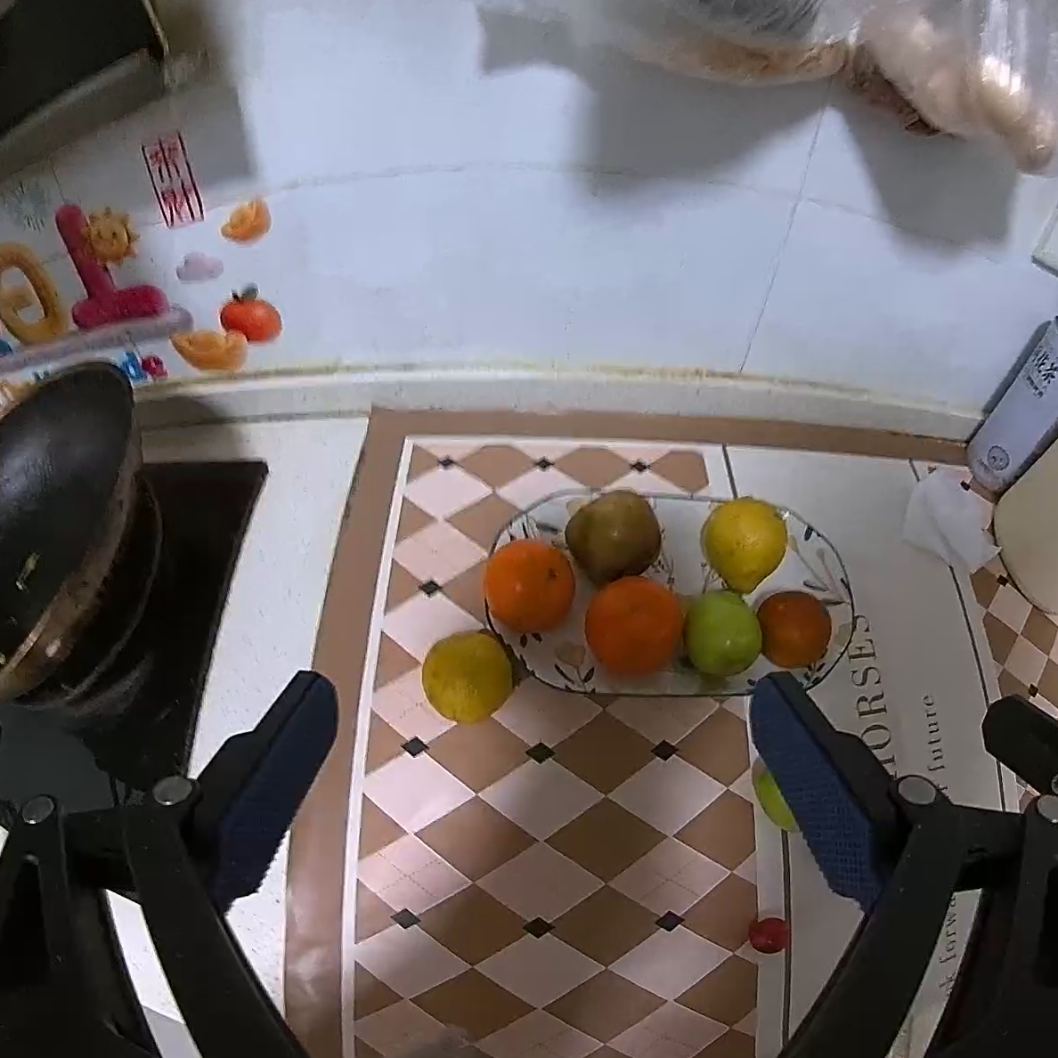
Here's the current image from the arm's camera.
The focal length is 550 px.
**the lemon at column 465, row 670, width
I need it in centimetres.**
Looks like 5.6 centimetres.

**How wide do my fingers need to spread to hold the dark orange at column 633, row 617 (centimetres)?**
6.1 centimetres, roughly.

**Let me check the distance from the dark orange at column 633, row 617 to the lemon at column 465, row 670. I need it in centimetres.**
My estimate is 10.8 centimetres.

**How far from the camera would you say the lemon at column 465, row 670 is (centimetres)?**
Its depth is about 31.7 centimetres.

